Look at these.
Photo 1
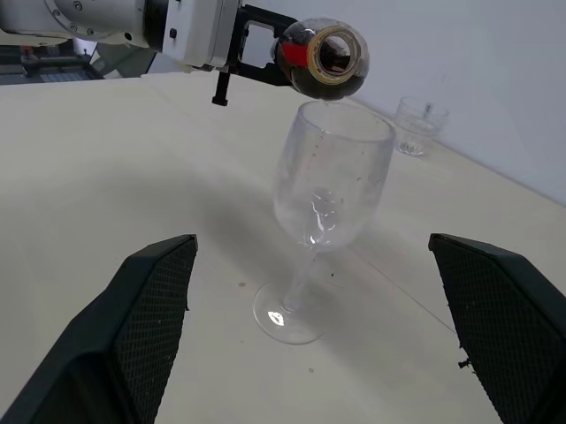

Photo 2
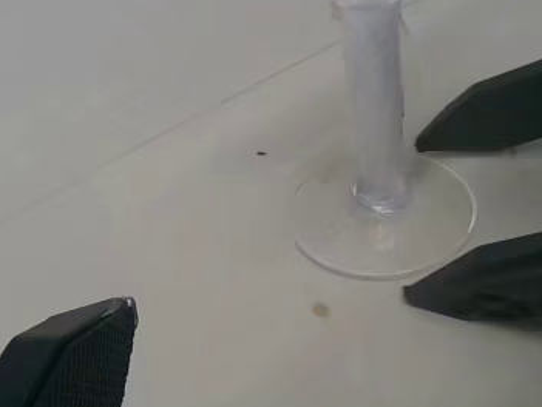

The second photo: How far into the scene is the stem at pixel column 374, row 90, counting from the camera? 0.186m
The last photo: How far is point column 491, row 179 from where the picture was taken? 0.216m
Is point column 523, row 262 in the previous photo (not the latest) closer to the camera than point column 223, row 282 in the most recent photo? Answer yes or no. yes
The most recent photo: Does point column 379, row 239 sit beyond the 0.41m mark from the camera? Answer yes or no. no
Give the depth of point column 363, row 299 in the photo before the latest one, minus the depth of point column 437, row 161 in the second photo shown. 0.085m
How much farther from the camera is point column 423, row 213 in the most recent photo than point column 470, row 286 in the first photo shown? 0.128m
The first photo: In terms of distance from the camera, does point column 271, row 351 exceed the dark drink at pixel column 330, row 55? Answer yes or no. yes
